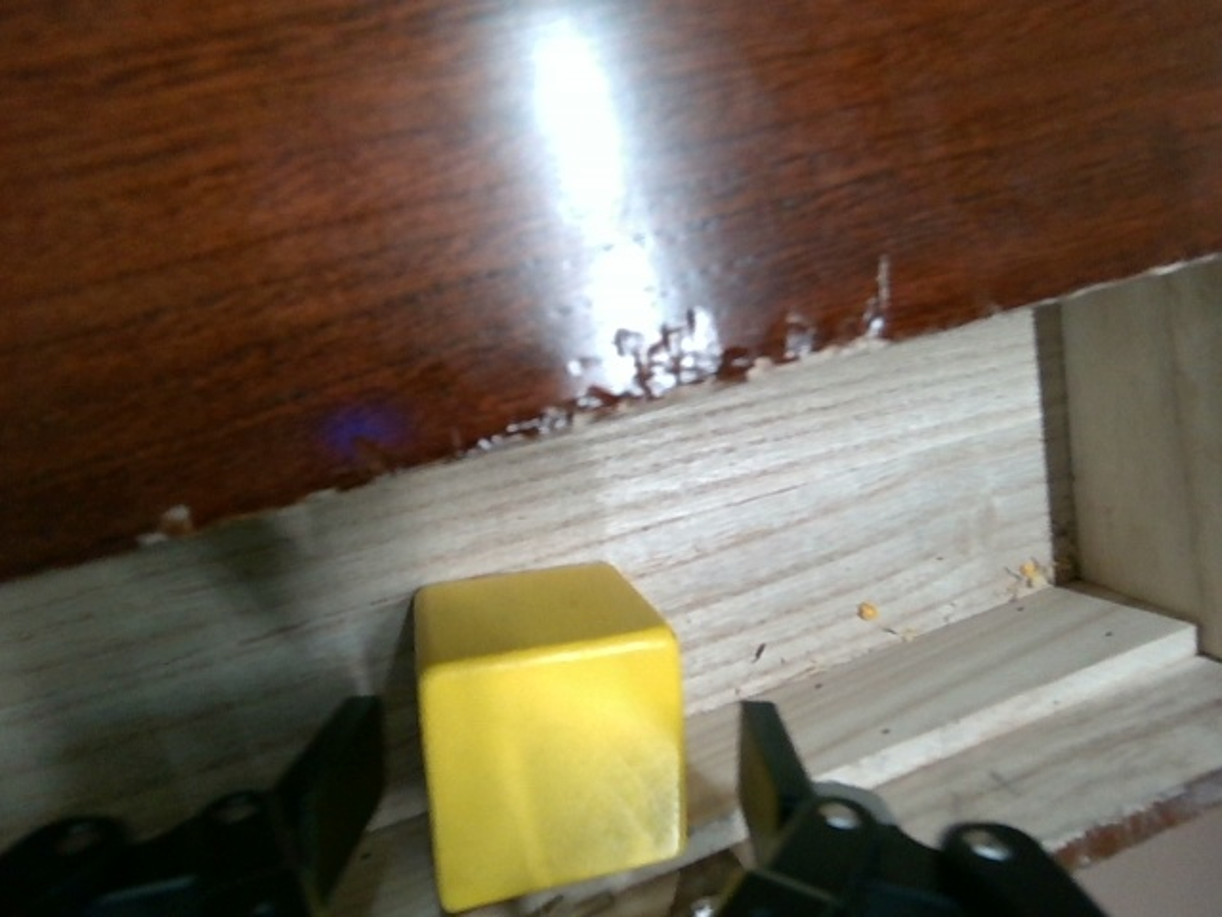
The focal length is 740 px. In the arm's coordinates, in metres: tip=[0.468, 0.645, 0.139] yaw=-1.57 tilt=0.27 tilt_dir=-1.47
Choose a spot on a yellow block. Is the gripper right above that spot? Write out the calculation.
Yellow block: at (552, 726)
Where the gripper would land: (567, 730)
Error right in the picture ≈ -0.008 m
Error up in the picture ≈ 0.013 m
Picture right, in the arm's axes = (cos(yaw), sin(yaw)) = (cos(-1.57), sin(-1.57)) = (0.001, -1.000)
Picture up, in the arm's axes = (-sin(yaw), cos(yaw)) = (1.000, 0.001)
Move = error right · picture right + error up · picture up = -0.008 · (0.001, -1.000) + 0.013 · (1.000, 0.001) = (0.013, 0.008) m
New position = tip + move = (0.468, 0.645) + (0.013, 0.008) = (0.481, 0.653) m
Length of the move = √(0.013² + 0.008²) = 0.015 m
Lined up (within 0.02 m)? 0.015 < 0.02, so yes
